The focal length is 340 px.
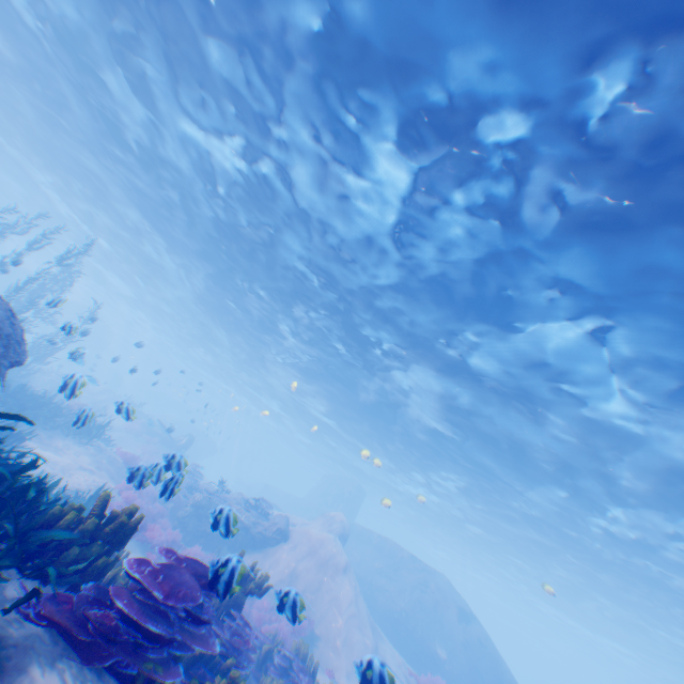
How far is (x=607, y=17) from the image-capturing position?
609cm

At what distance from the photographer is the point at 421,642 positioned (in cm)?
2066

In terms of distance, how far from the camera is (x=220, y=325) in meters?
30.9

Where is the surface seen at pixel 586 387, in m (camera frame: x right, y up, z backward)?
(9.10, -1.69, -12.75)

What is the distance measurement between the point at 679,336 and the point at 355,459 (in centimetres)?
3496

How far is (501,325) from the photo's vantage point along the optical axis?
12750mm

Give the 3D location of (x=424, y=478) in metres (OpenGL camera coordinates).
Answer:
(7.63, -12.55, -31.50)

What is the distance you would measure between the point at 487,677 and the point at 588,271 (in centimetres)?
2318

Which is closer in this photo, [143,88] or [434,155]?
[434,155]

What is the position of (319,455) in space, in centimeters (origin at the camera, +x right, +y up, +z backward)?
(-346, -1714, -5150)

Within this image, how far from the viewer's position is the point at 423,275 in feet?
42.7

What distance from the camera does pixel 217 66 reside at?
11.2 metres

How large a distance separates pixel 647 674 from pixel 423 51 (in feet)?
220

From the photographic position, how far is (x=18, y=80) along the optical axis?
18.6m

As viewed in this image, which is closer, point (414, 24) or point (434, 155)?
point (414, 24)

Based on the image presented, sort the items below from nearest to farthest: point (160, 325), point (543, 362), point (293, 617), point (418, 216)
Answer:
1. point (293, 617)
2. point (418, 216)
3. point (543, 362)
4. point (160, 325)

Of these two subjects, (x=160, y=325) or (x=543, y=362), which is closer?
(x=543, y=362)

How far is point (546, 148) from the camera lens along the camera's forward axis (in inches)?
314

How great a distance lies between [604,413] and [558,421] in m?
2.12

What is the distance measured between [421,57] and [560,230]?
554 cm

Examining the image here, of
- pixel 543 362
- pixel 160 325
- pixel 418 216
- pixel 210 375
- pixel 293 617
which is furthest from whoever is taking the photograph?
pixel 210 375

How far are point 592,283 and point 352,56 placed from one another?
8974 mm

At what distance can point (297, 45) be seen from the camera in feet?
30.6
